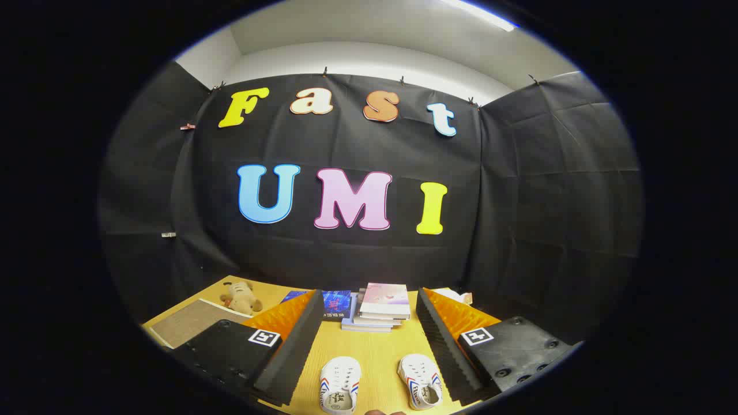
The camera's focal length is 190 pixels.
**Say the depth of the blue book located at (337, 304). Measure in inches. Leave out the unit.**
22.4

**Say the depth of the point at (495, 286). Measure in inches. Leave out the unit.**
31.7

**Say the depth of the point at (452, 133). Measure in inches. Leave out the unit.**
37.0

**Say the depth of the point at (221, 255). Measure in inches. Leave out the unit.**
31.2

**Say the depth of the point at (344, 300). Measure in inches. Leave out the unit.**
23.4

